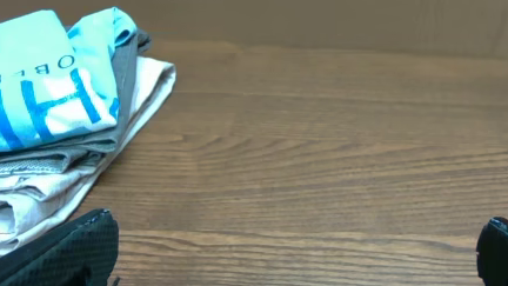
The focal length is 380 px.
The remaining forward travel before the fingers are even with the fabric located at (x=21, y=85) is twenty centimetres.
To reach the fabric located at (x=21, y=85), the hand has to go left.
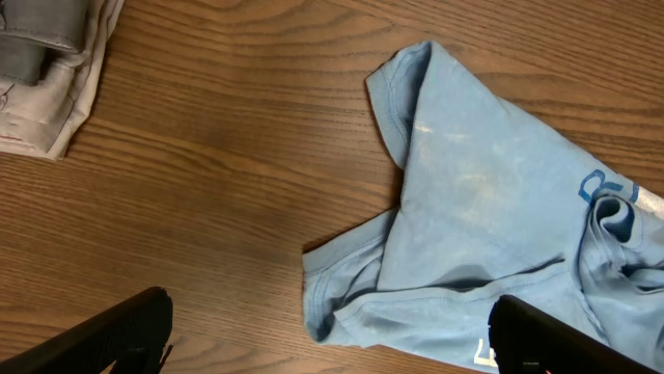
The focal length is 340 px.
The remaining forward travel before the fingers are even with the fabric located at (x=409, y=278) is thirteen centimetres.
To reach the fabric located at (x=409, y=278), the hand has to go right.
